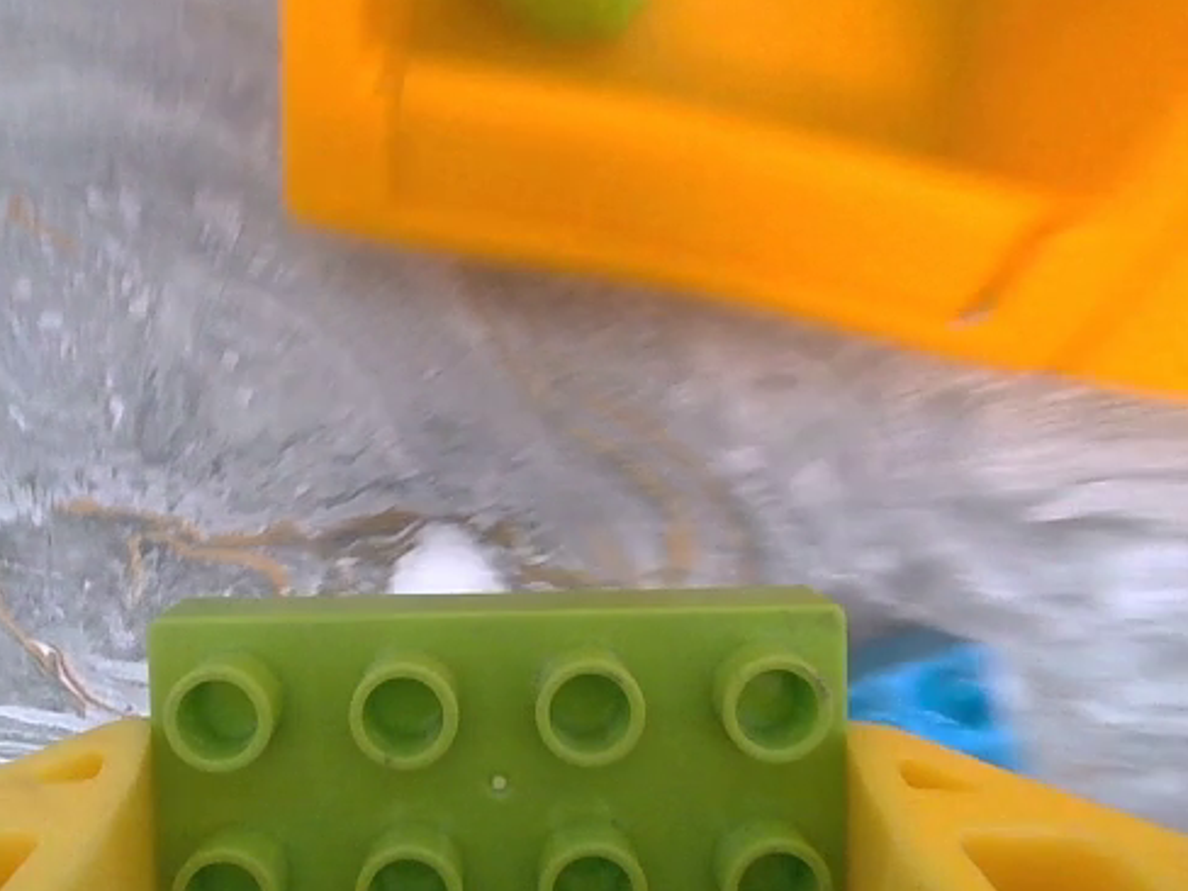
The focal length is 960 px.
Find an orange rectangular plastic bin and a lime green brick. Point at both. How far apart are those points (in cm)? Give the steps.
Orange rectangular plastic bin: at (923, 101), depth ≈ 17.4 cm
Lime green brick: at (458, 770), depth ≈ 8.3 cm
Offset in the image plane ≈ 12.2 cm
Depth offset = 17.4 − 8.3 = 9.1 cm
Total distance = √(offset in the image plane² + depth offset²) = √(12.2² + 9.1²) = 15.2 cm
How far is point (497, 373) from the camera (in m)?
0.170
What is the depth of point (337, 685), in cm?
8.3
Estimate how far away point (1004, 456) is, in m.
0.176
